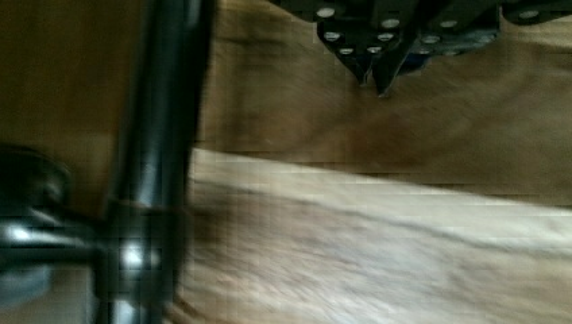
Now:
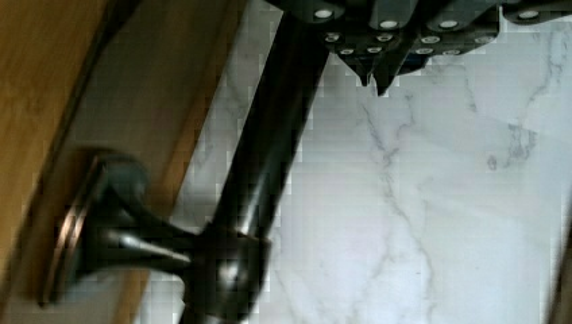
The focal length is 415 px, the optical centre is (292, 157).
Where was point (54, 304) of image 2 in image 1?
out of view
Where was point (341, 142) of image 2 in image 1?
out of view
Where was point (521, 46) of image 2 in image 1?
out of view
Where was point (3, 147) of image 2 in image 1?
out of view
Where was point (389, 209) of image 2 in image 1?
out of view
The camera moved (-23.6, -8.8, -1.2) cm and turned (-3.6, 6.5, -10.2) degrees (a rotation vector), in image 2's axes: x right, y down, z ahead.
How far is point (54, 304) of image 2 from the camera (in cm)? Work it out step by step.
In image 1: out of view, so can't triangulate
Depth ≈ 11.9 cm
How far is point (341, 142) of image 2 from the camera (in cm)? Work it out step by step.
In image 1: out of view, so can't triangulate
Depth ≈ 22.0 cm
